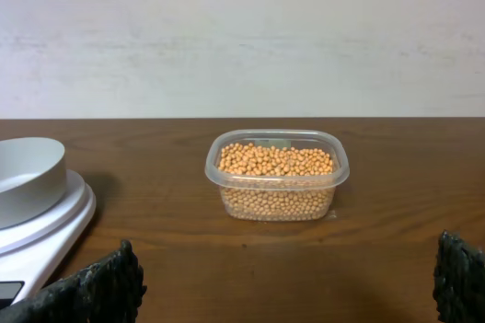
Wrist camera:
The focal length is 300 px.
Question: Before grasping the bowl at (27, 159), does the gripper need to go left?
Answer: yes

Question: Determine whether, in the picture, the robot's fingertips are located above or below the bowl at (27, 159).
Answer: below

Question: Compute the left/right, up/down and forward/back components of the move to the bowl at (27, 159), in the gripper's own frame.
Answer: 27.8 cm to the left, then 5.8 cm down, then 22.1 cm forward

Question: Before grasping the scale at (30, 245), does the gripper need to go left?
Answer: yes

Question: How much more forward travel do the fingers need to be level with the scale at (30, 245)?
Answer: approximately 14.6 cm

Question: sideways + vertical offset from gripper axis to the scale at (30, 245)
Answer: 23.4 cm to the left, then 11.2 cm down

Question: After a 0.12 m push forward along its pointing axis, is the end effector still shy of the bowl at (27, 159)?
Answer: yes

